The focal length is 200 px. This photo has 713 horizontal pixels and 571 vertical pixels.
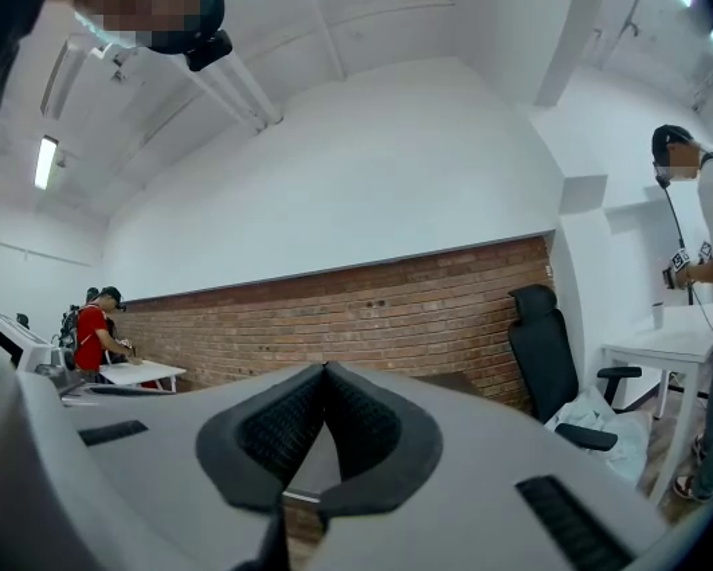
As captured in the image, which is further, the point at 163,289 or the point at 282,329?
the point at 163,289

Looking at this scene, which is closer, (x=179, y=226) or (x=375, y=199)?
(x=375, y=199)

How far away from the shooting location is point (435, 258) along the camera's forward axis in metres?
1.156

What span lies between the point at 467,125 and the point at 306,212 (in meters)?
1.222

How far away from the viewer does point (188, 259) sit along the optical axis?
1393mm

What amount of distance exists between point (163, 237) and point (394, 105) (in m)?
2.517

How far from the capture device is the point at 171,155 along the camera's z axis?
1565 mm

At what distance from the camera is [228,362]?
137.1cm

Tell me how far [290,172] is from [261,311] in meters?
1.026

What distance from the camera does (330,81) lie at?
1.292 m

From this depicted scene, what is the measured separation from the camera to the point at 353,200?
3.743 ft

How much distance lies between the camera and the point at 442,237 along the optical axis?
3.366ft

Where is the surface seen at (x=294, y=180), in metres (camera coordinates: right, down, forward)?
(-0.417, -0.724, 1.240)

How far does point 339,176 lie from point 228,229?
0.927m

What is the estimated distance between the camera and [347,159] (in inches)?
46.26

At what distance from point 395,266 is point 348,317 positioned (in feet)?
1.355

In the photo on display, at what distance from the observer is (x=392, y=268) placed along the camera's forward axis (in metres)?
1.200

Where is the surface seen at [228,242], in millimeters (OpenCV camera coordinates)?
(-951, -309, 1308)

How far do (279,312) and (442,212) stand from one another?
3.874ft

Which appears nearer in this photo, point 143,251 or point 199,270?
point 199,270

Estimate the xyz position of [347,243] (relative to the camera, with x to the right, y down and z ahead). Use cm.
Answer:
(-5.1, -23.5, 112.7)
